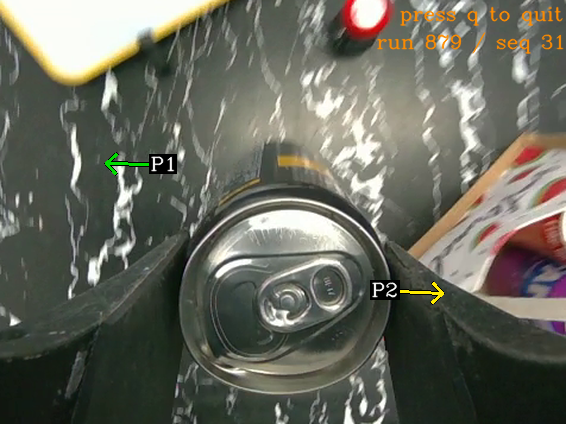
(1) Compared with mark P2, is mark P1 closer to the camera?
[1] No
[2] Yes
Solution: [1]
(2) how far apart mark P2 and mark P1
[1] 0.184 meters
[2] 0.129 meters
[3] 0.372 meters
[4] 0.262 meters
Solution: [3]
